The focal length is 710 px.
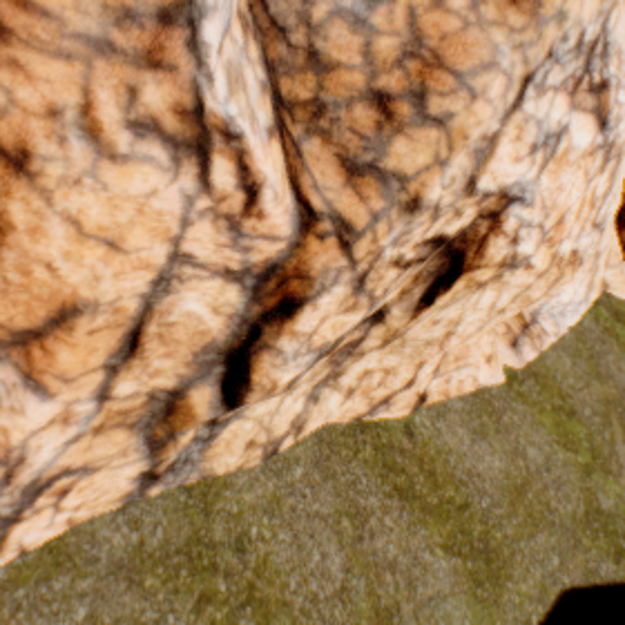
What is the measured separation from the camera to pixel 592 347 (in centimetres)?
1363

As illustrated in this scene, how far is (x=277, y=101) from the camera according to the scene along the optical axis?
6.34 meters

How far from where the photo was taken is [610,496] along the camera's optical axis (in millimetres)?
12419

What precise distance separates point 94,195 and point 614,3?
5.63m

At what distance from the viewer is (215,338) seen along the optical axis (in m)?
7.22

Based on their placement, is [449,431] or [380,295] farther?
[449,431]

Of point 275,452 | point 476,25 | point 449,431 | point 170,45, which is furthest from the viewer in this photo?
point 449,431

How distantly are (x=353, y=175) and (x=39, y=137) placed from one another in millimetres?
2785

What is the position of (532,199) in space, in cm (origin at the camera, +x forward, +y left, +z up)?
(788, -245, 130)

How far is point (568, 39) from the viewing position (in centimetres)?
680

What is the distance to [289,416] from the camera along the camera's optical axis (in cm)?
935

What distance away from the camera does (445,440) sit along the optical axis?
11169 mm

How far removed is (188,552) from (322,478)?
2.03m

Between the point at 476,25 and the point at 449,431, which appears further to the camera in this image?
the point at 449,431

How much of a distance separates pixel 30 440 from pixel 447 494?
241 inches

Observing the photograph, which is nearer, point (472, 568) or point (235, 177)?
point (235, 177)

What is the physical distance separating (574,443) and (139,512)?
23.9ft

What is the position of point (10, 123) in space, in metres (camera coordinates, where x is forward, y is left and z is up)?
(5.33, 2.34, 1.47)

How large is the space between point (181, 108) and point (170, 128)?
192 millimetres

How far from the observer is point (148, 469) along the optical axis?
8510 millimetres

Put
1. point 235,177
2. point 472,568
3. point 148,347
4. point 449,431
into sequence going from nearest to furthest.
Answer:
point 235,177 < point 148,347 < point 472,568 < point 449,431

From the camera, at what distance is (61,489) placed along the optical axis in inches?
305

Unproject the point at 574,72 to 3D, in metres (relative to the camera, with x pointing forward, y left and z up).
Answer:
(7.15, -2.74, 2.53)
